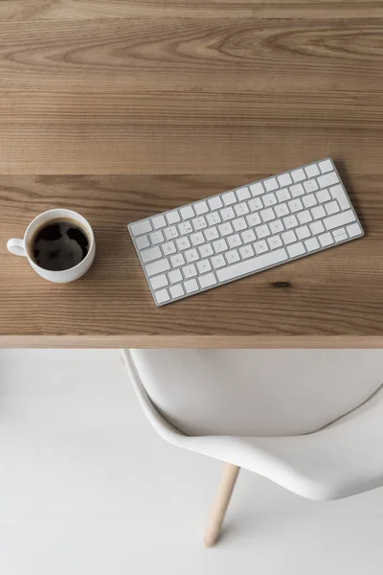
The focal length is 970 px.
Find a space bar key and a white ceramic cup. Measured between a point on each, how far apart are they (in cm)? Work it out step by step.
Space bar key: at (251, 264), depth ~ 126.4 cm
White ceramic cup: at (30, 234), depth ~ 121.5 cm
Offset in the image plane ~ 28.3 cm
Depth offset = 126.4 - 121.5 = 4.9 cm
Straight-line distance = sqrt(offset in the image plane**2 + depth offset**2) = sqrt(28.3**2 + 4.9**2) = 28.7 cm
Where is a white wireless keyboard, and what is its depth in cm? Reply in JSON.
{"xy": [243, 231], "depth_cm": 128.0}
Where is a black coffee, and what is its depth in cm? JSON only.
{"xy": [59, 245], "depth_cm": 123.8}
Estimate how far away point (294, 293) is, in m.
1.260
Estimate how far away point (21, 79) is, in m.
1.353
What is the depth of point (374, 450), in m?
1.196
